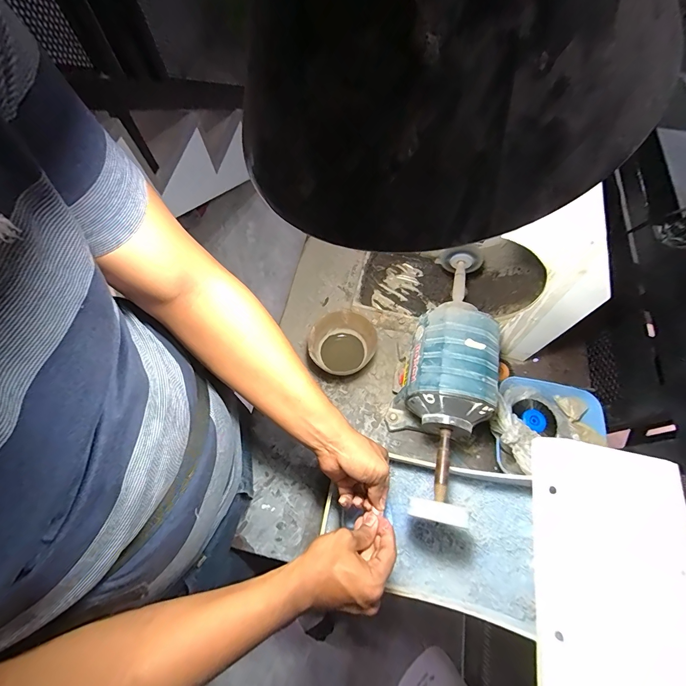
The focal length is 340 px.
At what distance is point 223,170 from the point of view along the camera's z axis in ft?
4.67

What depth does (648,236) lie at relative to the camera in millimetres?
586

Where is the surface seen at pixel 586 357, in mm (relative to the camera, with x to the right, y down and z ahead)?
(493, 29, 691)

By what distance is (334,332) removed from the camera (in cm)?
66.3

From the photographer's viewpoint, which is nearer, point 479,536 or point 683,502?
point 683,502

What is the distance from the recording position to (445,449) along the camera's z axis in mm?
493

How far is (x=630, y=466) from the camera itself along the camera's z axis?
28.6cm

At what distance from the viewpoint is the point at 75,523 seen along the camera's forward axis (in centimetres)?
23.9

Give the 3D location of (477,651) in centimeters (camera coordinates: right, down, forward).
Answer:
(36.7, 84.1, 92.8)

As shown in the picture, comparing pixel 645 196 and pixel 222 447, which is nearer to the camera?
pixel 222 447

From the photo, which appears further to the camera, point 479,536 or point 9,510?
point 479,536

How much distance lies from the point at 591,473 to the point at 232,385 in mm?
365

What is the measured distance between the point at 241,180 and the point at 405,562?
1.49 meters

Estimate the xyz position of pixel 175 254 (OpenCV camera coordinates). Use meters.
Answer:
(-0.162, -0.086, 0.330)

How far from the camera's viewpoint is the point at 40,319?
0.20m

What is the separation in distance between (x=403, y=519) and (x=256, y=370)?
36.5 cm

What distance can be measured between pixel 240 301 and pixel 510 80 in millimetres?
337

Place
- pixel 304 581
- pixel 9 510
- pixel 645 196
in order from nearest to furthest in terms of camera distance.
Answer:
pixel 9 510 → pixel 304 581 → pixel 645 196

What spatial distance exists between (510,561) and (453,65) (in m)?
0.62

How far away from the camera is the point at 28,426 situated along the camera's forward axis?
0.20m

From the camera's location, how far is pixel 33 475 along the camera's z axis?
20.5 centimetres

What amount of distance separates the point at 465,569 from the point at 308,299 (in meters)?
0.56

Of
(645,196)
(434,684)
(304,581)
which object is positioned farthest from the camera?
(434,684)
